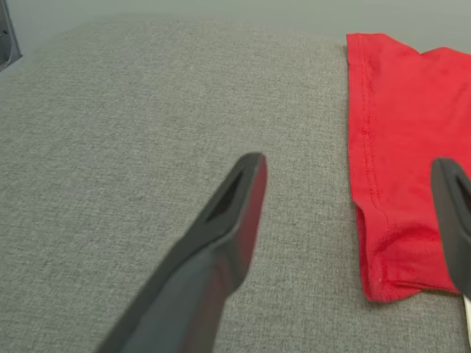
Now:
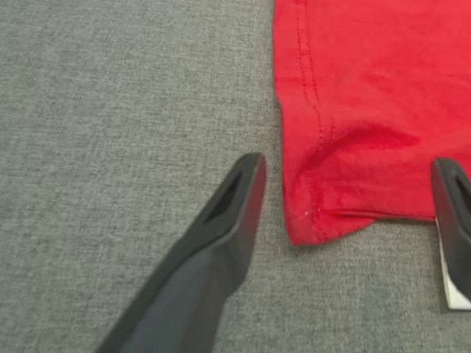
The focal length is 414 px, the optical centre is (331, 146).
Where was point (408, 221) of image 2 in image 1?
[443, 292]
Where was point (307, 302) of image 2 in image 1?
[377, 341]
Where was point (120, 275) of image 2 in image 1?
[259, 313]
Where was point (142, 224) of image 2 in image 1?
[271, 281]
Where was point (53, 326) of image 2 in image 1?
[220, 342]
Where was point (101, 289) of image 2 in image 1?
[248, 321]
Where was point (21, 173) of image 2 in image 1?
hidden
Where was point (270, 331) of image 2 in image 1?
out of view
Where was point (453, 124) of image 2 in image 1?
out of view
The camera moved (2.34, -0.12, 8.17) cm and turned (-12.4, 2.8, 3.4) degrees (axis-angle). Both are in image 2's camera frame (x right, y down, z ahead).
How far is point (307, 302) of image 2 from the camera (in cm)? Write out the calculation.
Match in image 1: (377, 341)
Lens distortion: small
With the camera's turn undone = (377, 341) rotated by (12.4, -2.8, -3.4) degrees = (362, 237)
Parallax in y = 237 - 302 = -65 px
Pixels from centre = 237 - 146 = 91 px
Depth = (focal length · move down - pixels from centre · move ahead) / parallax = (414 · (-0.12) - 91 · 8.17) / (-65) = (-49.68 - 743.47) / (-65) = -793.15 / (-65) = 12.2 cm
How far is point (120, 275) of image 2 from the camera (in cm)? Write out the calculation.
Match in image 1: (259, 313)
Lens distortion: small
With the camera's turn undone = (259, 313) rotated by (12.4, -2.8, -3.4) degrees = (250, 221)
Parallax in x = 250 - 120 = 130 px
Pixels from centre = 250 - 331 = -81 px
Depth = (focal length · move right - pixels from centre · move ahead) / parallax = (414 · 2.34 - (-81) · 8.17) / 130 = (968.76 - (-661.77)) / 130 = 1630.53 / 130 = 12.5 cm
